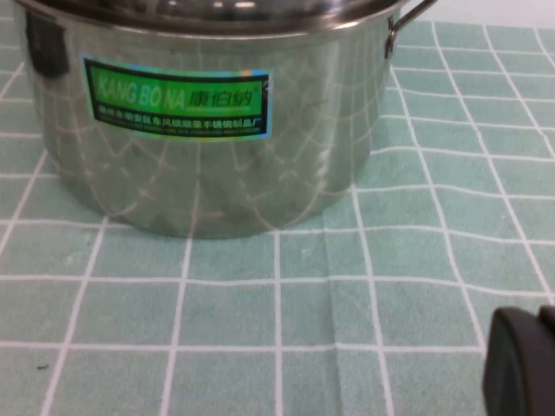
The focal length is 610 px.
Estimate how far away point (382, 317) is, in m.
0.306
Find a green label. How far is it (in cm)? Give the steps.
Position in the image: (176, 99)
Edges: (89, 94), (267, 108)
Size in the image = √((267 - 89)² + (108 - 94)²) = 179 px
Physical size ≈ 8.1 cm
Distance = focal length · physical size / size in the image = 610 · 8.1 / 179 = 27.6 cm
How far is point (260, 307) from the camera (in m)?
0.304
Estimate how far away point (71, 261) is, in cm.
31.6
